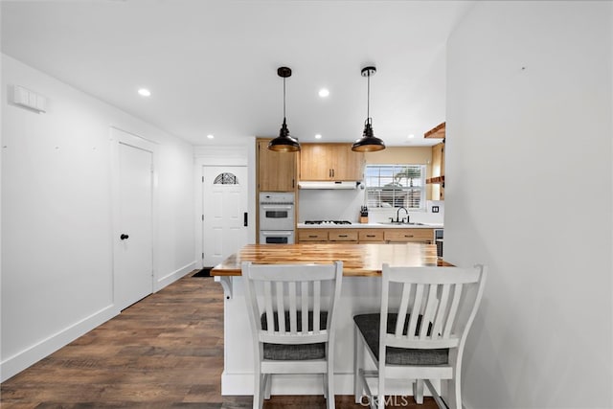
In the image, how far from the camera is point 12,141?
2.04 m

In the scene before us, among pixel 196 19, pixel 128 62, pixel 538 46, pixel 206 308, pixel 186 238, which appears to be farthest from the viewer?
pixel 186 238

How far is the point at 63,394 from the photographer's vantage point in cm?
181

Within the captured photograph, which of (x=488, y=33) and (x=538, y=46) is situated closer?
(x=538, y=46)

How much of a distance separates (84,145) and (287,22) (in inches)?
98.2

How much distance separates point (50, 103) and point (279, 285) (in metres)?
2.76

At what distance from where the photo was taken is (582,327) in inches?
35.7

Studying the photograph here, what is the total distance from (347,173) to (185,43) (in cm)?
323

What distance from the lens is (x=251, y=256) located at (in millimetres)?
1959

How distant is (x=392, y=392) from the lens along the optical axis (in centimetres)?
181

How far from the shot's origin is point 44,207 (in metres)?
2.27

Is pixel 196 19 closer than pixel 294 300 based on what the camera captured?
No

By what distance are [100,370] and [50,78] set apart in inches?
101

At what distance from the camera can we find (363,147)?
7.34 ft

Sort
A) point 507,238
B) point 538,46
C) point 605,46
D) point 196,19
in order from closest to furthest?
point 605,46 → point 538,46 → point 507,238 → point 196,19

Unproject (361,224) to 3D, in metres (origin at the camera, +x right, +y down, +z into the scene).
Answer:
(0.94, 0.34, 4.40)

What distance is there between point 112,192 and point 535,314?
384 cm

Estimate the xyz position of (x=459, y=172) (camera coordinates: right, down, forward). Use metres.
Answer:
(1.00, -0.21, 1.68)

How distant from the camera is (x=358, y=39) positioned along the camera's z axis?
179 centimetres

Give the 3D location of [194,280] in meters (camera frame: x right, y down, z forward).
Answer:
(-1.92, 1.30, 4.42)

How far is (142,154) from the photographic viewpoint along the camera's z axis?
3.58 meters

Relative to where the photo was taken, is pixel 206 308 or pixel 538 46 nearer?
pixel 538 46

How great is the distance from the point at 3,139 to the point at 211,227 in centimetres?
333
